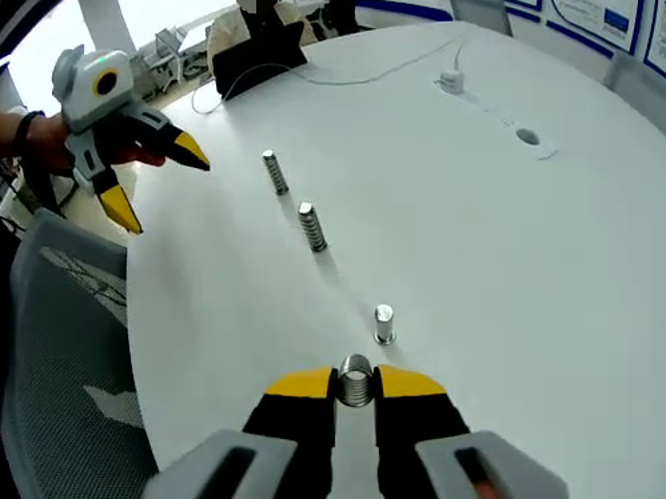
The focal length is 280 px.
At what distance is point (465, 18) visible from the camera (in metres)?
0.934

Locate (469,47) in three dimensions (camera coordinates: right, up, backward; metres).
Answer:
(0.360, 0.550, -0.551)

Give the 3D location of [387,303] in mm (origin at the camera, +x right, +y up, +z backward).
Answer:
(46, -46, -233)

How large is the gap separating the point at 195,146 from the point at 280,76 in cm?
43.8

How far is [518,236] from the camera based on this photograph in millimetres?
241

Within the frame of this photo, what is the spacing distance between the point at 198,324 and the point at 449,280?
0.795ft

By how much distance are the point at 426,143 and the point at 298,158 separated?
0.173 m

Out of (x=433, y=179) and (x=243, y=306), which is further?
(x=433, y=179)

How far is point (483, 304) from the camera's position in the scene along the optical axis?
21.4 centimetres

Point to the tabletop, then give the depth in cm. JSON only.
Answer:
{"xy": [551, 252], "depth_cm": 22.3}

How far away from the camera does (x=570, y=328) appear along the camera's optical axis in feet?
0.588

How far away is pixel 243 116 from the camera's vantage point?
0.472 m

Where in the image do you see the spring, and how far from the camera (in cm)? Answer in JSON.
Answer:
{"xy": [354, 375], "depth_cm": 11.0}

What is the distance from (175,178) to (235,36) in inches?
33.98

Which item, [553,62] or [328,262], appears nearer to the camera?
[328,262]

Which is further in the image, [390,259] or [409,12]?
[409,12]

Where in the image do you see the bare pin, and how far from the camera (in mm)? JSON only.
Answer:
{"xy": [385, 323], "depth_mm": 171}

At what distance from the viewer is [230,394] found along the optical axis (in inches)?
8.26

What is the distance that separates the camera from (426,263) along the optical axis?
0.247m

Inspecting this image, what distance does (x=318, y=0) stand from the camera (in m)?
1.551
